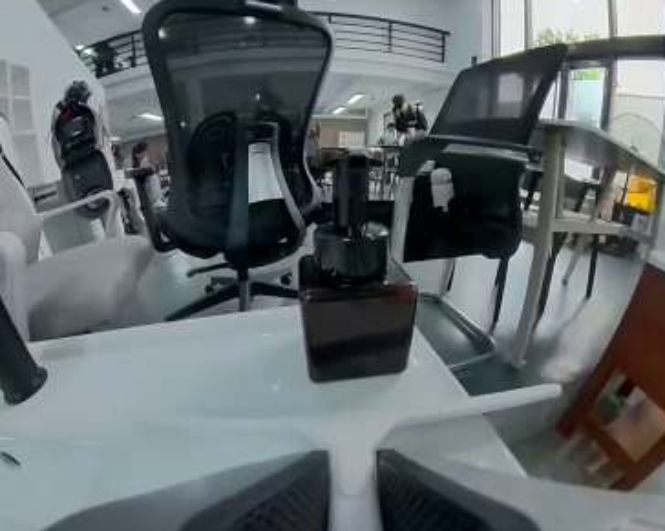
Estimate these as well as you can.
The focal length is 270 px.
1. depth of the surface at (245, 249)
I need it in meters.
0.740 meters
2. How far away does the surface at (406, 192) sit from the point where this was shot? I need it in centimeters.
49.8 centimeters
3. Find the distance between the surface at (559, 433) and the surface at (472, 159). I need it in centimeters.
95.3 centimeters
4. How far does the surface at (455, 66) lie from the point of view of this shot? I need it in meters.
4.667 meters
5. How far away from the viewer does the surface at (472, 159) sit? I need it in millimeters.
709 millimeters
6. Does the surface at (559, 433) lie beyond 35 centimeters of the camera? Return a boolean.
true
